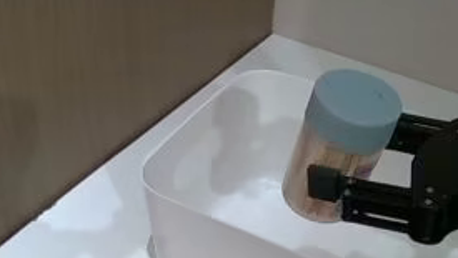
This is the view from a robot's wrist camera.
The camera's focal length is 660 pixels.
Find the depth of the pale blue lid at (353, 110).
34.6 centimeters
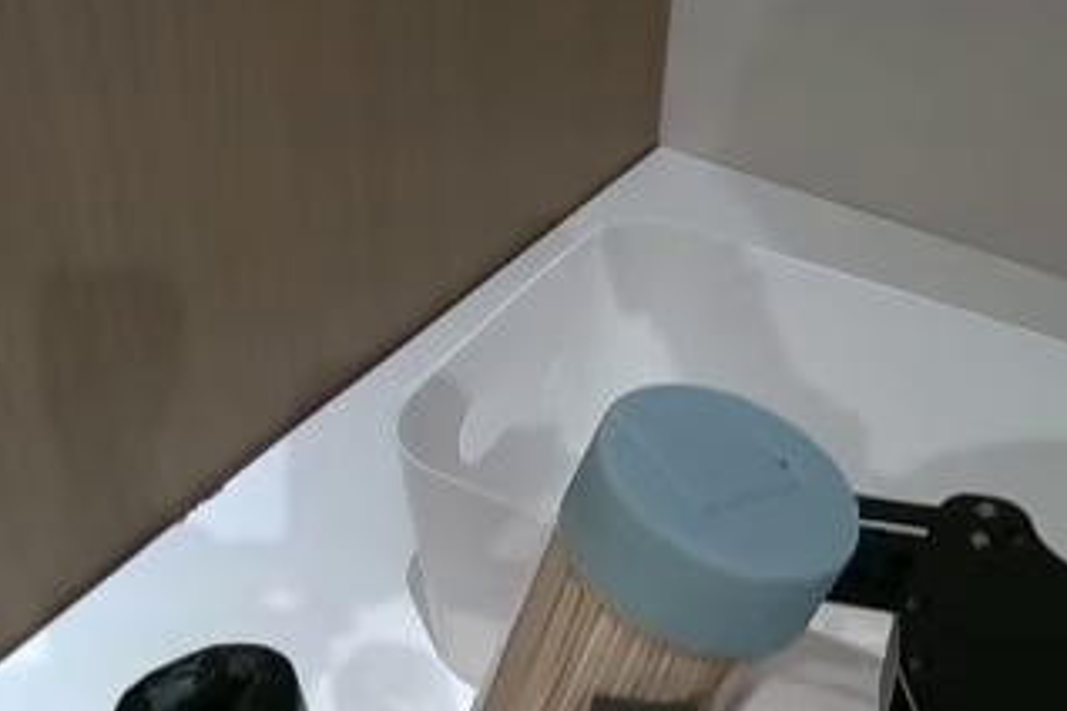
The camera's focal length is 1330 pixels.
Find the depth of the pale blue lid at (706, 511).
22.2 centimeters
